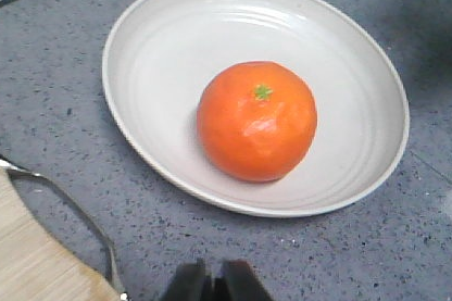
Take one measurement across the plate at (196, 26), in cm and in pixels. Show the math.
True size ≈ 19.7 cm
Edges: (105, 47), (404, 146)
Size in pixels = sqrt((404 - 105)^2 + (146 - 47)^2) = 315 px
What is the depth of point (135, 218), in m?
0.30
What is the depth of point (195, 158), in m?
0.33
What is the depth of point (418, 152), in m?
0.37
